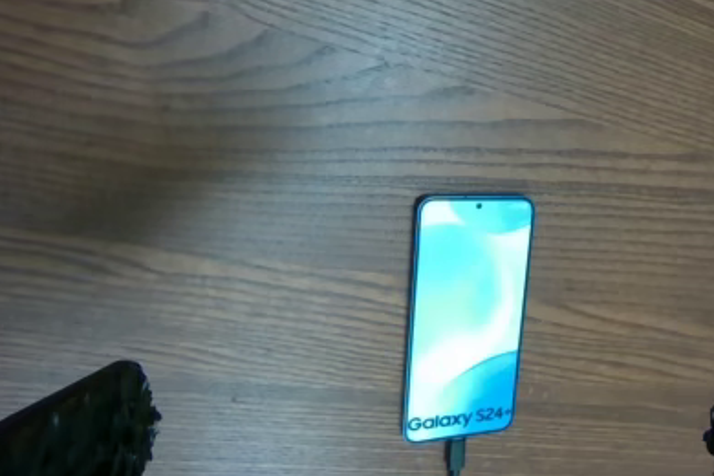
Q1. How far do I shift left or right to line up with the phone @ (473, 229)?
A1. Should be 1.7 cm right.

Q2. find the forward offset of the phone @ (473, 229) from the fingertips along the gripper's pointing direction
A2. I'd say 23.8 cm.

